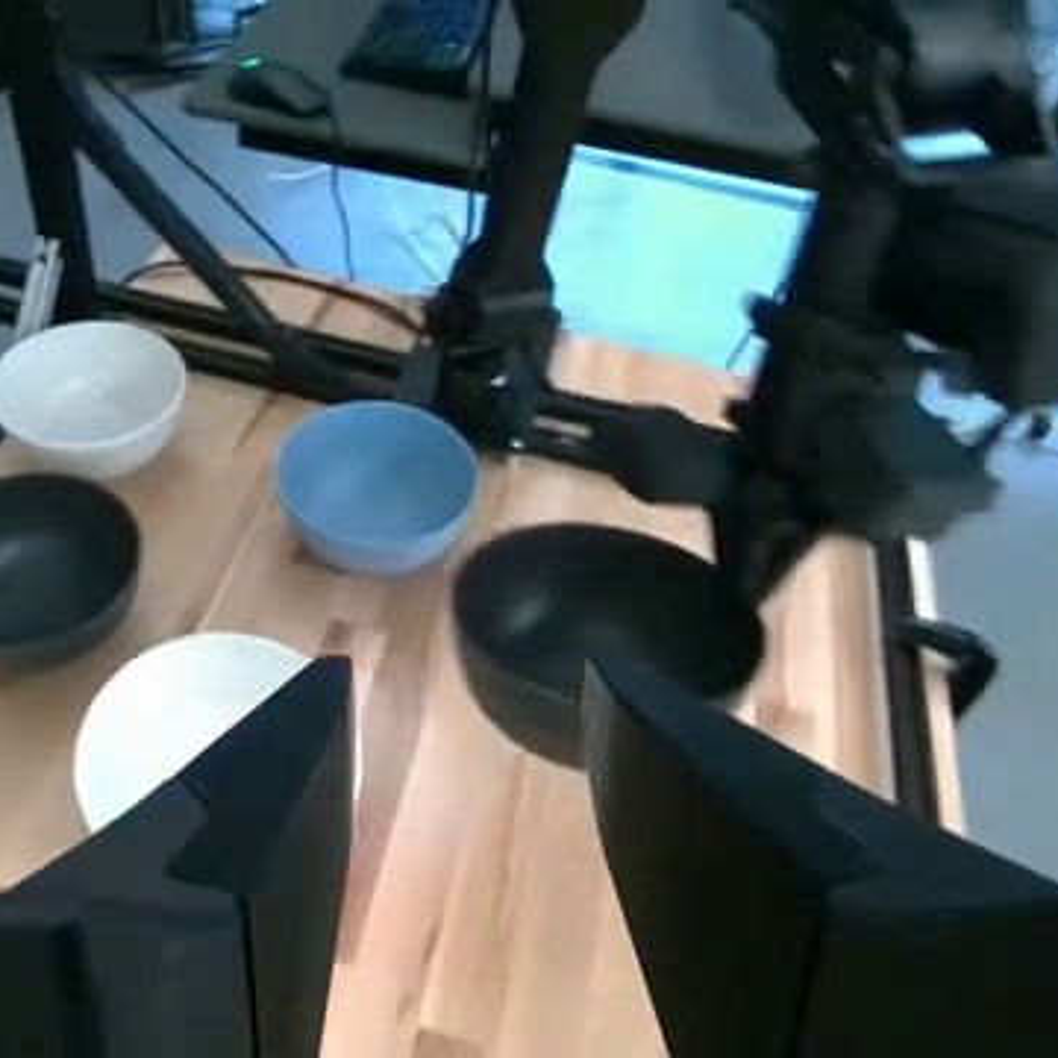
The white top bowl at (89,383) is where the blue bowl at (377,468) has to end up. Which way does it move, left or right?
left
If the robot picked up the black bowl at (24,553), which horizontal direction would it need to carry it to reach the blue bowl at (377,468)?
right
Which way in the image, up or down, should the robot move the black bowl at (24,553) to put it at the white top bowl at (89,383)?
up
From what you can see, is the blue bowl at (377,468) narrow enough to fit between fingers opened to 0.062 m? Write 1 for yes and 0 for no.
0
